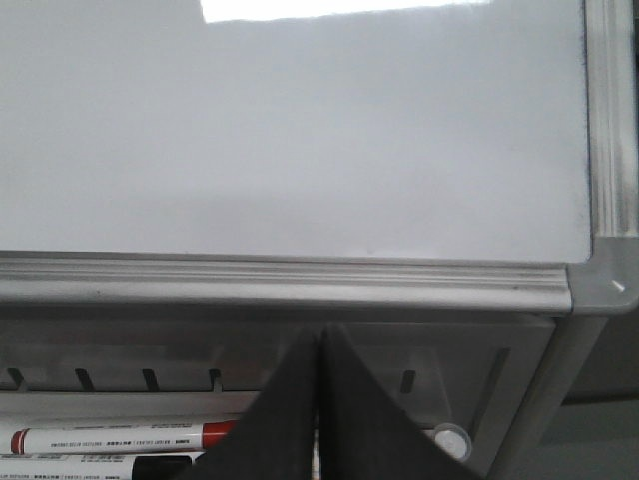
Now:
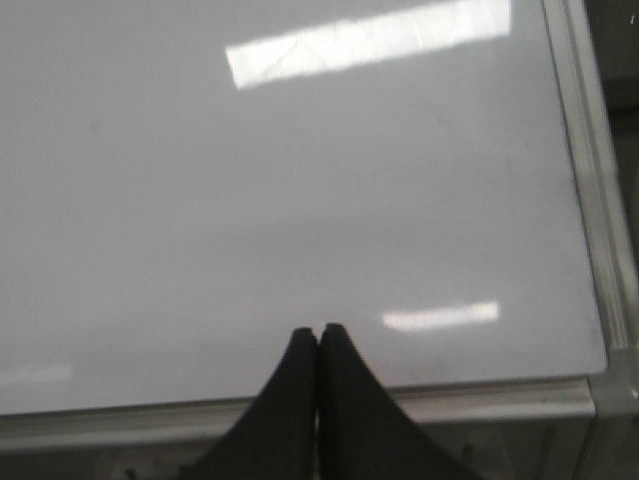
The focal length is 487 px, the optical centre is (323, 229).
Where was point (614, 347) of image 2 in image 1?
[601, 235]
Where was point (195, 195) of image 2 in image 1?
out of view
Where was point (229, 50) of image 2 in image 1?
out of view
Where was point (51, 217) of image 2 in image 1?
out of view
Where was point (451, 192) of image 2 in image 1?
[439, 33]
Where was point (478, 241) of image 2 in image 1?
[463, 97]
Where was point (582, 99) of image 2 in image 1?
out of view
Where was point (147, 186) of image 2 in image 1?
out of view
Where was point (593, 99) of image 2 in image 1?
out of view
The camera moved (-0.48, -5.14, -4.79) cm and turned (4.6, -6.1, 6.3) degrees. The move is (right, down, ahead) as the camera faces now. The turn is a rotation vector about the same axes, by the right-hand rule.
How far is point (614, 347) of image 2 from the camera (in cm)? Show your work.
Same point in image 1: (601, 235)
Lens distortion: small
With the camera's turn undone = (601, 235) rotated by (-4.6, 6.1, -6.3) degrees = (676, 240)
Shift in y = 240 - 347 = -107 px
Pixels from centre = 240 - 229 = 11 px
Depth = (focal length * move down - pixels from centre * move ahead) / shift = (487 * (-5.14) - 11 * (-4.79)) / (-107) = (-2503.18 - (-52.69)) / (-107) = -2450.49 / (-107) = 22.9 cm
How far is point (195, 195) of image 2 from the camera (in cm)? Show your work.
Same point in image 1: out of view, so can't triangulate
Depth by eye: about 26.4 cm
